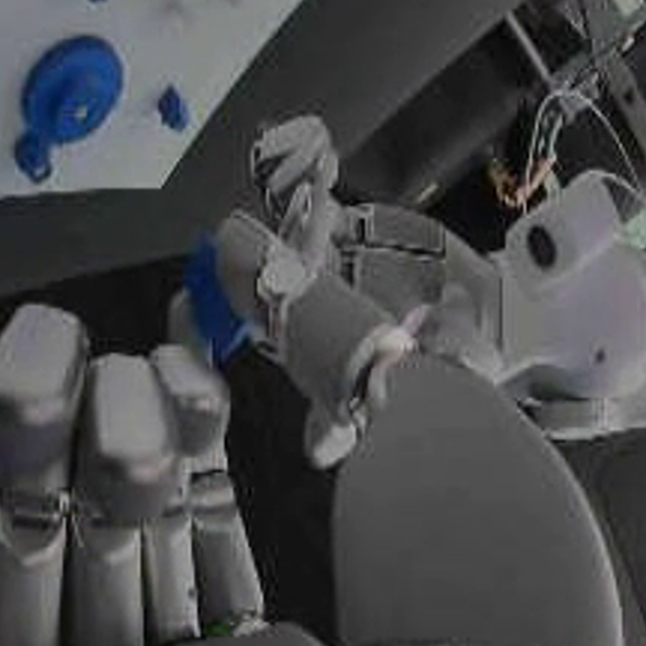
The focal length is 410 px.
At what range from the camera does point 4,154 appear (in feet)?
0.599

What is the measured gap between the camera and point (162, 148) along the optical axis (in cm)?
31.1

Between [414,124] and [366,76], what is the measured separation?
83.3 cm

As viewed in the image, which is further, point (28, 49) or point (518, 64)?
point (518, 64)

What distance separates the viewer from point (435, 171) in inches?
56.46

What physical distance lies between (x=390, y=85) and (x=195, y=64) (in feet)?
1.212

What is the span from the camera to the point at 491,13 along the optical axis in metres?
0.531

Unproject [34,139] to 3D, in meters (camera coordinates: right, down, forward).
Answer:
(-0.161, -0.092, 0.187)

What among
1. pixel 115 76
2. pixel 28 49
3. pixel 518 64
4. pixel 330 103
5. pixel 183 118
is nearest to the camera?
pixel 28 49

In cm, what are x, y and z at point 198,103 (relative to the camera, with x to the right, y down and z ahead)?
(-9.4, -14.3, 29.7)

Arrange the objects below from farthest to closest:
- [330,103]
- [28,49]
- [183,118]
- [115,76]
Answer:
[330,103] → [183,118] → [115,76] → [28,49]

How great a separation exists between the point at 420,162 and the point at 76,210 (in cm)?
128.4

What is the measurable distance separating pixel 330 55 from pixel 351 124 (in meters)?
0.205

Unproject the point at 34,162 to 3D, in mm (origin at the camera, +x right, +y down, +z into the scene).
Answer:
(-162, -80, 189)

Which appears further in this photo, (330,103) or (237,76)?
(330,103)

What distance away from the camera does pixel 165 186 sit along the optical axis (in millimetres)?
376

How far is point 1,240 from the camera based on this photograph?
0.240 m

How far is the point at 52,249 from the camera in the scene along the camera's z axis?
0.998 feet

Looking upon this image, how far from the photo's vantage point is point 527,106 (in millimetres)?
1250

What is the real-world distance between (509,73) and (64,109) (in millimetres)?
1293

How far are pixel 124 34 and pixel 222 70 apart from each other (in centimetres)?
10.1

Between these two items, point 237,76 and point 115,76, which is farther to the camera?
point 237,76

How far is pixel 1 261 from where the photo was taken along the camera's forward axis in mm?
256
